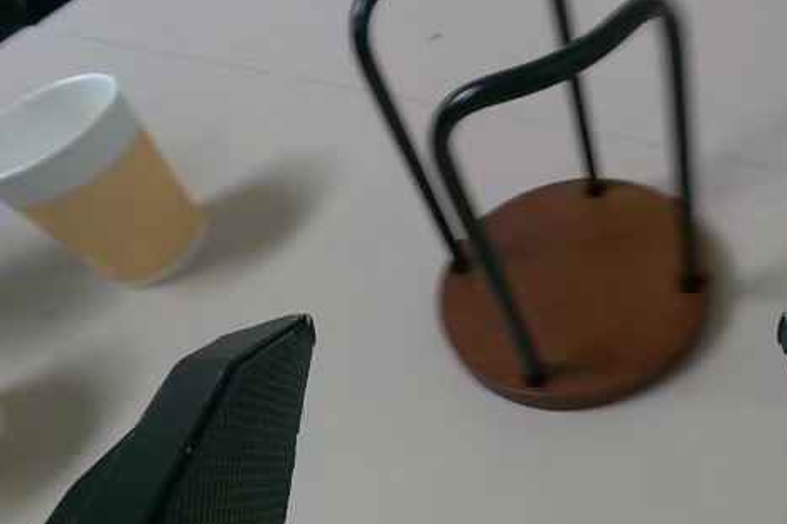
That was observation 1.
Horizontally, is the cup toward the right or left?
left

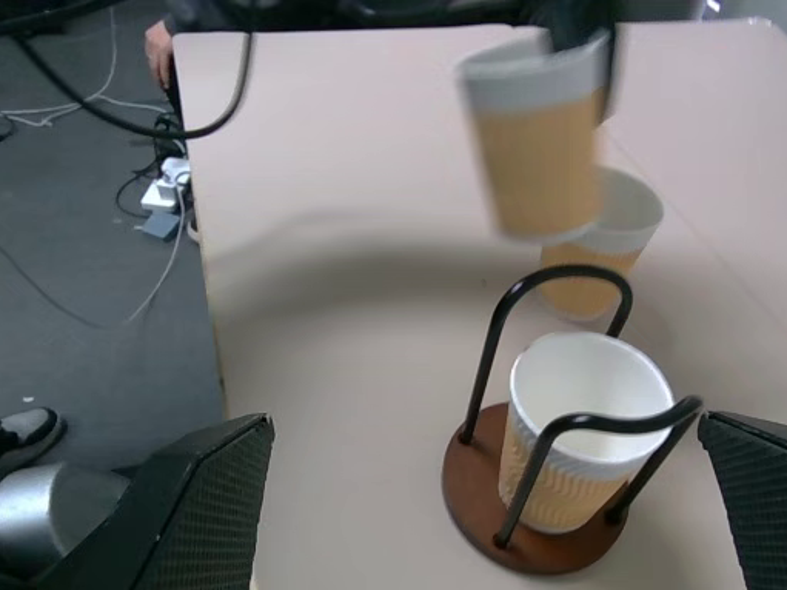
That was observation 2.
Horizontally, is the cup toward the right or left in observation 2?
right

